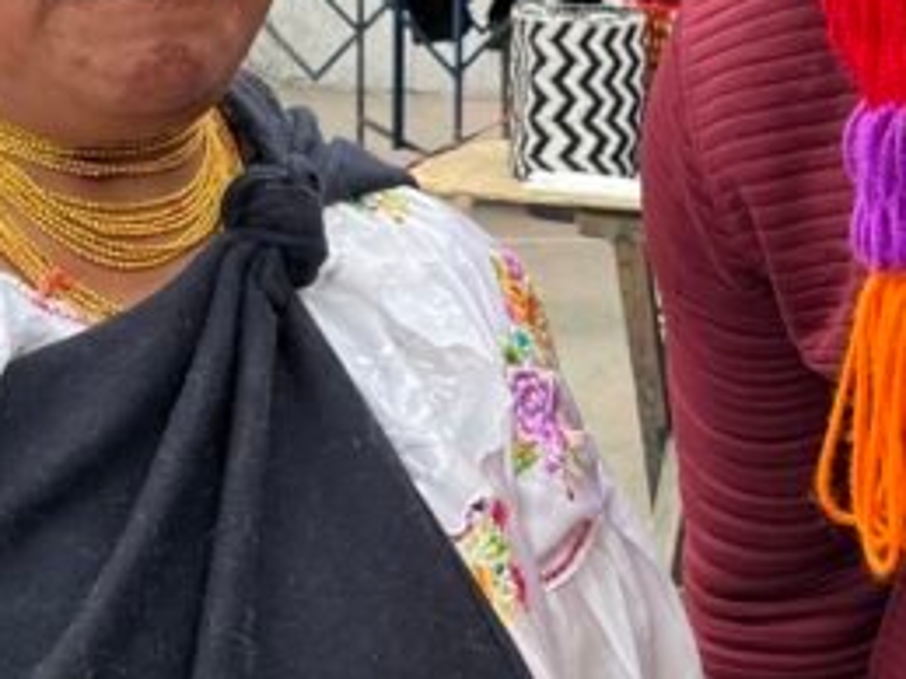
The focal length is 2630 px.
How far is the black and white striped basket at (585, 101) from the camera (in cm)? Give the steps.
Edge pixels: (576, 8), (577, 192)
Actual span ≈ 32.8 cm
Span in pixels = √((577 − 576)² + (192 − 8)²) = 184 px
Distance = focal length × actual span ÷ span in pixels = 2630 × 32.8 ÷ 184 = 468.8 cm
